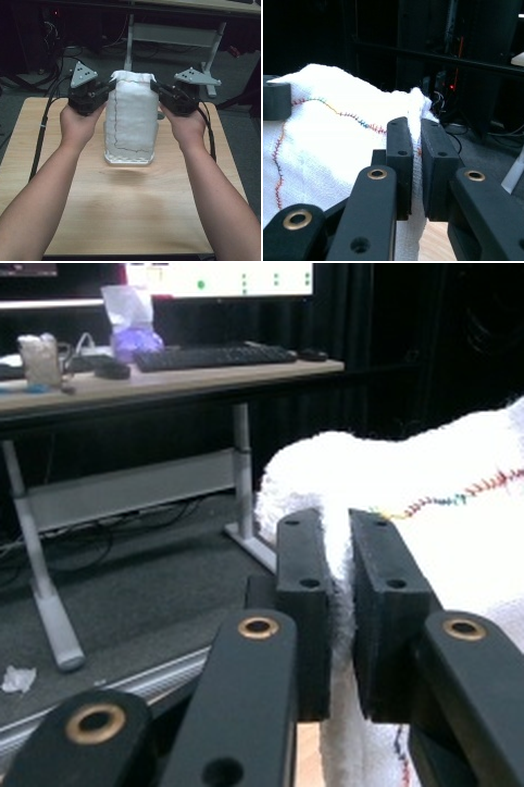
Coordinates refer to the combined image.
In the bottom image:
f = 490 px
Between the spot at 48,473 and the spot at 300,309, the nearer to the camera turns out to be the spot at 48,473.
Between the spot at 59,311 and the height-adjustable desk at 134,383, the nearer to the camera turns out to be the height-adjustable desk at 134,383.
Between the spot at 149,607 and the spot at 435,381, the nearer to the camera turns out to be the spot at 435,381.
